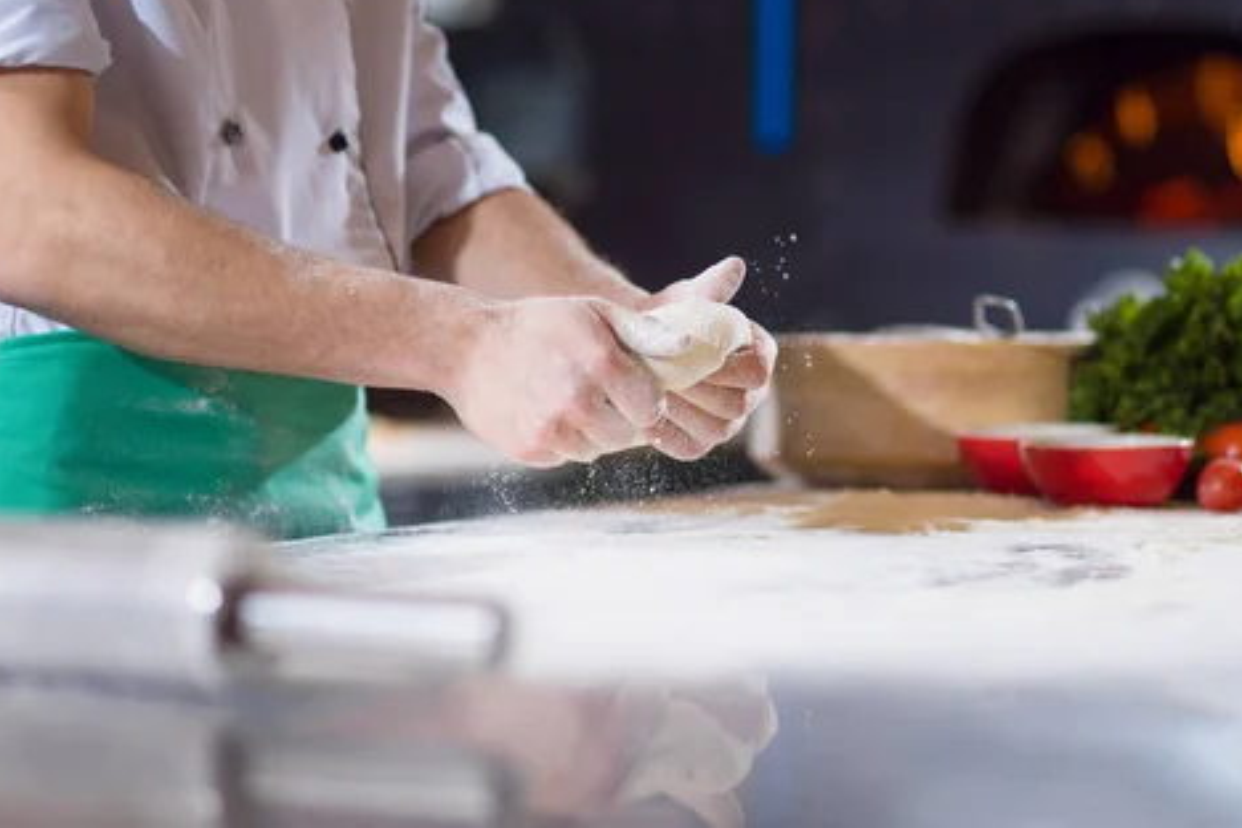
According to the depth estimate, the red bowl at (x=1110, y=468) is 2.33 m from the camera.
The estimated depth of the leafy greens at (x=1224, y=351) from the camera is 2.51 m.
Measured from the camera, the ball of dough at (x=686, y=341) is 1.89 m away.
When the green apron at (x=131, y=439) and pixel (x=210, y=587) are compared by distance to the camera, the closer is pixel (x=210, y=587).
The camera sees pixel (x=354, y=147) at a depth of 2.30 m.
